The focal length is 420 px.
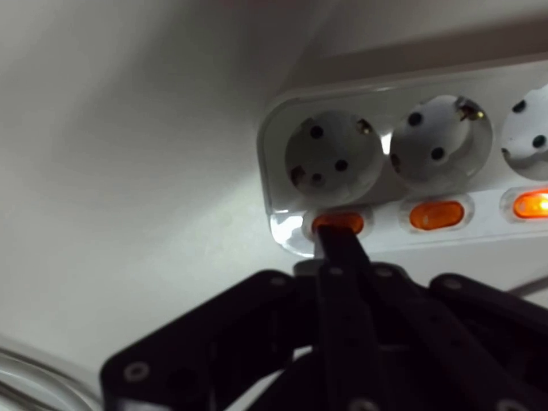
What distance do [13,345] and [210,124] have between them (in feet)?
0.60

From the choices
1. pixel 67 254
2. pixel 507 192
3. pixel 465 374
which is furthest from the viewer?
pixel 67 254

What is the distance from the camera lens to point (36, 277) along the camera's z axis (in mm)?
232

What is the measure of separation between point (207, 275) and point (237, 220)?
0.124ft

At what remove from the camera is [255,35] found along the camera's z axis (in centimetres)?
19.1

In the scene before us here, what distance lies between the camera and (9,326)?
0.24m

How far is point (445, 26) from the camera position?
192 millimetres

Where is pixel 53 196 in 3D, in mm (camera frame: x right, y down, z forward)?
(-115, -5, 215)

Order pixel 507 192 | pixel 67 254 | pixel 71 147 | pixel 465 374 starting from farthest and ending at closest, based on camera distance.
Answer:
pixel 67 254 → pixel 71 147 → pixel 507 192 → pixel 465 374

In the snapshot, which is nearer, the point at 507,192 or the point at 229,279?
the point at 507,192

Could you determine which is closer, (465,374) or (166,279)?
(465,374)

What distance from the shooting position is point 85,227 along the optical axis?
222 mm

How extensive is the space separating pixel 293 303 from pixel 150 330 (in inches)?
6.15

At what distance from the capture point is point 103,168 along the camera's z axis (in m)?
0.21

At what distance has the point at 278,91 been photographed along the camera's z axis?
20.0 centimetres

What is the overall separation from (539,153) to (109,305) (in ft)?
0.76

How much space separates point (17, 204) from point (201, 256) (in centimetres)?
10.0

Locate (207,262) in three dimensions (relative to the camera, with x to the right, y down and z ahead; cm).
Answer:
(-3.7, 3.2, 23.2)

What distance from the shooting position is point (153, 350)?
9.0cm

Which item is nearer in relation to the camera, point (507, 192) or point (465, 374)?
point (465, 374)

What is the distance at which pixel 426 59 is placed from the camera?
0.645 feet

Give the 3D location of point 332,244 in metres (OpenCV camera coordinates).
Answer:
(0.021, 0.014, 0.150)
